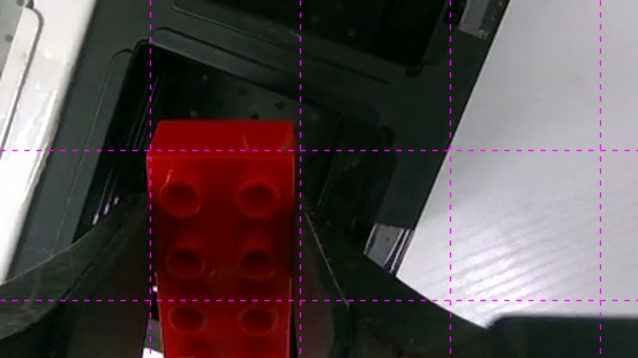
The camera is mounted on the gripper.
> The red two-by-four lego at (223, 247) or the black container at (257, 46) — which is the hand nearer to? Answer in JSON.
{"value": "red two-by-four lego"}
